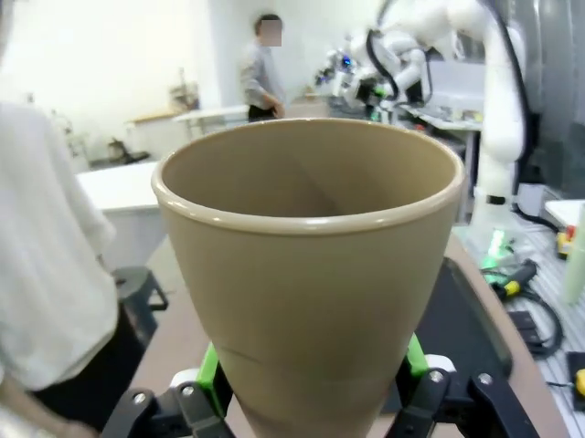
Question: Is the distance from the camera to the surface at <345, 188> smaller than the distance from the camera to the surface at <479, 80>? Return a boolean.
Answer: True

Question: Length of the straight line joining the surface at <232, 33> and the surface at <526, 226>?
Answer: 4.21 m

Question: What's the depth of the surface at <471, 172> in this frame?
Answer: 2.26 m

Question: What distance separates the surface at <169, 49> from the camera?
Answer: 4.12 m

